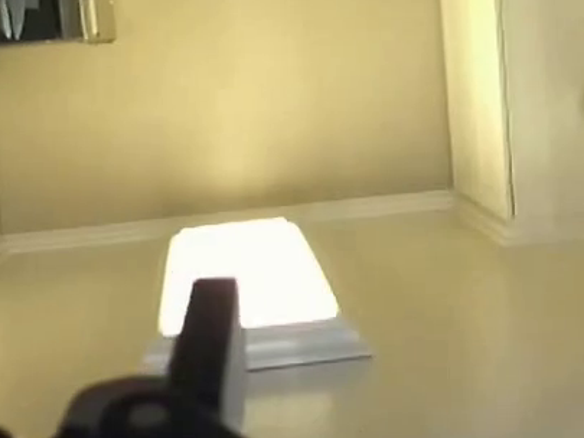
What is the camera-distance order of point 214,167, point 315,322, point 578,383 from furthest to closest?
point 214,167, point 315,322, point 578,383

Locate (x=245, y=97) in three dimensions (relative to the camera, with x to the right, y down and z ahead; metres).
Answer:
(-0.185, -0.496, 4.310)

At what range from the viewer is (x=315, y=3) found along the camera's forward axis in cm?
428.6

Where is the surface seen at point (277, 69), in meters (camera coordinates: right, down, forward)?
(-0.057, -0.608, 4.307)

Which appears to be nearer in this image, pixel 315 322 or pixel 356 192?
pixel 315 322

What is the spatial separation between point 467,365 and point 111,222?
2292 millimetres

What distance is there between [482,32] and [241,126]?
1.09 m

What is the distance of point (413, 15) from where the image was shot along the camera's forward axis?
4336 mm

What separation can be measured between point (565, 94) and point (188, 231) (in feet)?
4.85

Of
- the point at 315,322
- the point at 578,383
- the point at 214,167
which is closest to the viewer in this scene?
the point at 578,383

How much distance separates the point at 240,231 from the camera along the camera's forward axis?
3.92 m

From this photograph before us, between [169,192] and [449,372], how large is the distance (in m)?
2.23

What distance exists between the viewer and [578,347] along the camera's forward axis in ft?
7.86

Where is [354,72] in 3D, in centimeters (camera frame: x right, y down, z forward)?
(25.7, -60.3, 434.1)

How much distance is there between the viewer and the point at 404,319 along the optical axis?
9.144ft

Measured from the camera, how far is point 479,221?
4.01 metres

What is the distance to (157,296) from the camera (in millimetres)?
3303

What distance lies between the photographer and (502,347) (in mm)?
2452

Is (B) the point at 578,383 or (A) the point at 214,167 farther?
(A) the point at 214,167

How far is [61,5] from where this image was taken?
356.7cm

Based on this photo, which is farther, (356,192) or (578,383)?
(356,192)

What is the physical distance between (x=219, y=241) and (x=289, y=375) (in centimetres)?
138.9

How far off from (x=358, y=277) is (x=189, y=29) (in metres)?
1.46
